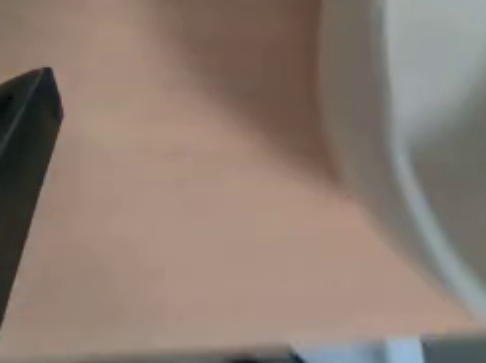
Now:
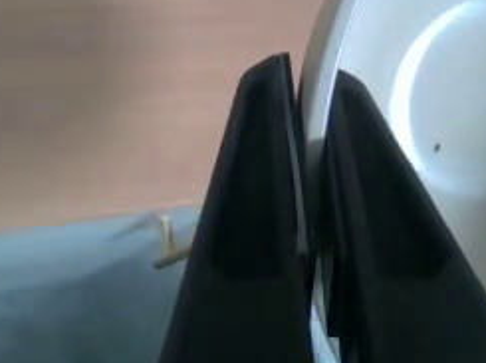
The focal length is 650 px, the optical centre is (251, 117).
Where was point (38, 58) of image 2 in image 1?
[264, 154]
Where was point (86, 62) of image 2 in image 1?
[324, 163]
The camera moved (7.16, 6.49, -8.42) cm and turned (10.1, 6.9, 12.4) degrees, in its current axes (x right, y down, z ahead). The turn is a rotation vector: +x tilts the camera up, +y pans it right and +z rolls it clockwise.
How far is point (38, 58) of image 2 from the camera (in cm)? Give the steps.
Match in image 1: (264, 154)
Lens distortion: small
Without the rotation = (264, 154) rotated by (-10.1, -6.9, -12.4) degrees = (206, 276)
Disparity in y = 276 − 58 = 218 px
Pixels from centre = 276 − 117 = 159 px
Depth = (focal length × move down − pixels from centre × move ahead) ÷ disparity = (650 × 6.49 − 159 × (-8.42)) ÷ 218 = (4218.5 − (-1338.78)) ÷ 218 = 5557.28 ÷ 218 = 25.5 cm
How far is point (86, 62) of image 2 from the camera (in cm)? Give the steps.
Match in image 1: (324, 163)
Lens distortion: small
Without the rotation = (324, 163) rotated by (-10.1, -6.9, -12.4) degrees = (268, 271)
Disparity in y = 271 − 62 = 209 px
Pixels from centre = 271 − 117 = 154 px
Depth = (focal length × move down − pixels from centre × move ahead) ÷ disparity = (650 × 6.49 − 154 × (-8.42)) ÷ 209 = (4218.5 − (-1296.68)) ÷ 209 = 5515.18 ÷ 209 = 26.4 cm
